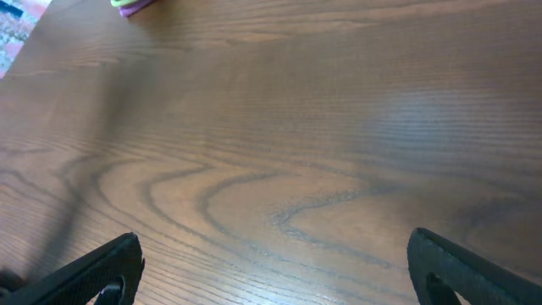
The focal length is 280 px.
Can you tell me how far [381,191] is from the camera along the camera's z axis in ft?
0.76

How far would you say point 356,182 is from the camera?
0.24 meters

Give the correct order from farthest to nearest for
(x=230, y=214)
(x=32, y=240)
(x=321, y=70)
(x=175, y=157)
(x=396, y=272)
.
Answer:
(x=32, y=240) → (x=175, y=157) → (x=321, y=70) → (x=230, y=214) → (x=396, y=272)

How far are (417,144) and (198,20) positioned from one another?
1.249ft

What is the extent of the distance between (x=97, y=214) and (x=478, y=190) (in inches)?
16.66

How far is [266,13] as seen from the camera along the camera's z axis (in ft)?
1.25

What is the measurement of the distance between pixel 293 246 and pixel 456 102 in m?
0.19

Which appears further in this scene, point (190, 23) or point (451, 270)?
point (190, 23)

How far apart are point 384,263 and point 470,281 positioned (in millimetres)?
162

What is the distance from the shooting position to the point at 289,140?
0.943ft

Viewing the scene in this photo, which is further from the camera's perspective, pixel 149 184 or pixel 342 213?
pixel 149 184

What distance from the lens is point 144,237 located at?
319mm

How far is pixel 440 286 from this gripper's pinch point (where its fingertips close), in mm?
51

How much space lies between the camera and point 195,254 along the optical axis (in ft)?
0.93

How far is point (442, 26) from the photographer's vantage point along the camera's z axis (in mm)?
264

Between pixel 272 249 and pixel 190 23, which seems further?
pixel 190 23

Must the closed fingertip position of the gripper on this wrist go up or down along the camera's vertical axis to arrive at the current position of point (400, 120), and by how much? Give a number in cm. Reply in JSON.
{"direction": "up", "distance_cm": 6.2}

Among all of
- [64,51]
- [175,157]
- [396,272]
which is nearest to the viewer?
[396,272]

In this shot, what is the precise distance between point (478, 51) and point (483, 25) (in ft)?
0.09

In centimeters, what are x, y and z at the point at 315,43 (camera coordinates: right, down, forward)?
(5.5, -12.7, 32.2)

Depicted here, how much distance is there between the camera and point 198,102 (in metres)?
0.37

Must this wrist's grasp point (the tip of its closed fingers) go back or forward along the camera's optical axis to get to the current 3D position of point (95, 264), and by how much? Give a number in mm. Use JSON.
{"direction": "back", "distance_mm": 20}

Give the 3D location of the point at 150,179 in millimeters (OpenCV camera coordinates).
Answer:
(-151, 36, 351)

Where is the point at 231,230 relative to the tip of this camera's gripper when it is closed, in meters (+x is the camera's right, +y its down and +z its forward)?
(-0.037, 0.044, 0.181)

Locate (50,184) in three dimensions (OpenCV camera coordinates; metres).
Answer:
(-0.356, 0.054, 0.444)

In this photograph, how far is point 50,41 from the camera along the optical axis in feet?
2.28

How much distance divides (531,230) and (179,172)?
1.060 ft
